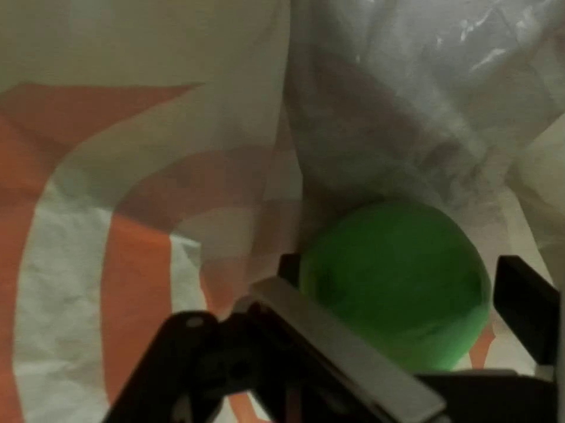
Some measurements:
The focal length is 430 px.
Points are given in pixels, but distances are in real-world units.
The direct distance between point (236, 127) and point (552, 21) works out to one hundred seventeen millimetres.
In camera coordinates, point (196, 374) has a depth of eighty-nine millimetres.
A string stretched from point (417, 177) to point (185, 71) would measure one hundred one millimetres.
